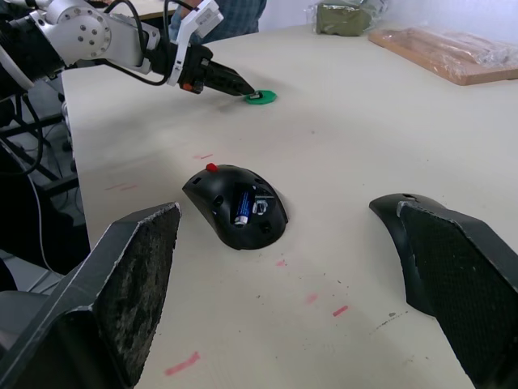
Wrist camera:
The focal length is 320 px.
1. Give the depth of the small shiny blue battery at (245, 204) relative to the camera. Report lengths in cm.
Maybe 25.6 cm.
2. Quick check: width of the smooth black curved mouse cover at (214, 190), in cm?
That'd be about 5.8 cm.
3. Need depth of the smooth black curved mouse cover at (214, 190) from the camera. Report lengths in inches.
The depth is 10.5 in.
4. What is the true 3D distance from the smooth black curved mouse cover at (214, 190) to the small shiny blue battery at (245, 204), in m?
The distance is about 0.031 m.
